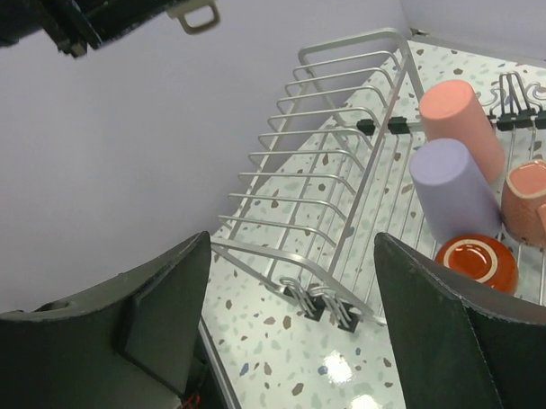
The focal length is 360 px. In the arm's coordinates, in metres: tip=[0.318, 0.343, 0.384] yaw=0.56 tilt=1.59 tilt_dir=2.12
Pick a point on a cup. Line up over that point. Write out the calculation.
Cup: pixel (536, 197)
Going straight down, the gripper lands at: (464, 400)
Error right in the picture ≈ 0.133 m
Error up in the picture ≈ 0.135 m
Picture right, in the arm's axes = (cos(yaw), sin(yaw)) = (cos(0.56), sin(0.56)) = (0.847, 0.531)
Picture up, in the arm's axes = (-sin(yaw), cos(yaw)) = (-0.531, 0.847)
Move = error right · picture right + error up · picture up = 0.133 · (0.847, 0.531) + 0.135 · (-0.531, 0.847) = (0.041, 0.185) m
Target = tip + move = (0.318, 0.343) + (0.041, 0.185) = (0.359, 0.528) m
Length of the move = √(0.041² + 0.185²) = 0.189 m
Lined up to begin with (within 0.02 m)? 0.189 ≥ 0.02, so no
